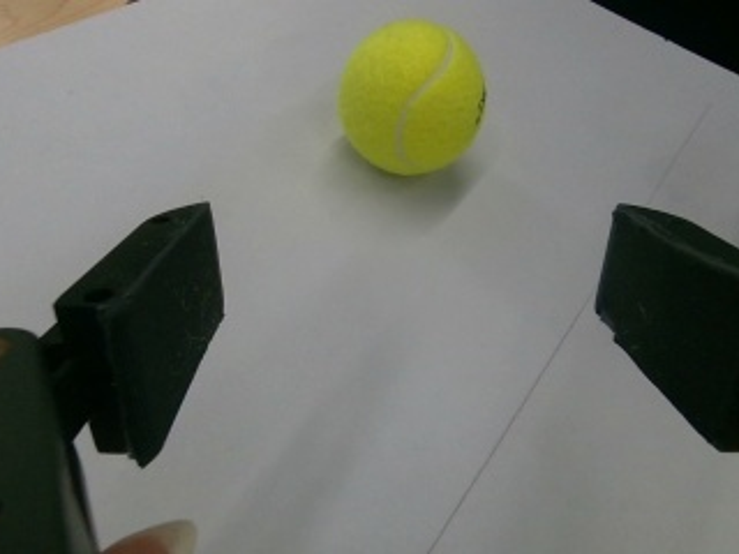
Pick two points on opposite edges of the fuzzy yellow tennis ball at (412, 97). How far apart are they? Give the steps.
True size: about 6.0 cm
Endpoints: (345, 75), (479, 120)
Apparent size = sqrt((479 - 345)^2 + (120 - 75)^2) = 141 px
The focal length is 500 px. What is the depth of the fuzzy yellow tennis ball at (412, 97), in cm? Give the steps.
Depth = focal length * true size / apparent size = 500 * 6.0 / 141 = 21.3 cm
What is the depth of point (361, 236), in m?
0.22
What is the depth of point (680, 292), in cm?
8.2
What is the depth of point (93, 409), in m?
0.07
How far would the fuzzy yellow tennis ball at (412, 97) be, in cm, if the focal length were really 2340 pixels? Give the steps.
Depth = focal length * true size / apparent size = 2340 * 6.0 / 141 = 99.6 cm
